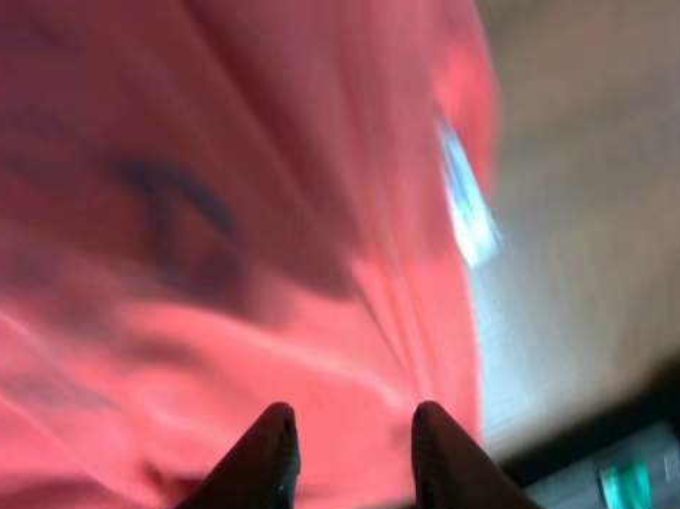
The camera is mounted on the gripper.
- Give me the side offset to the red cloth at column 176, row 264, measured from the fingertips.
- My estimate is 4.8cm to the left.
- How far does the TCP still need to travel forward to reach the level of the red cloth at column 176, row 264?
- 4.4cm along the approach axis.
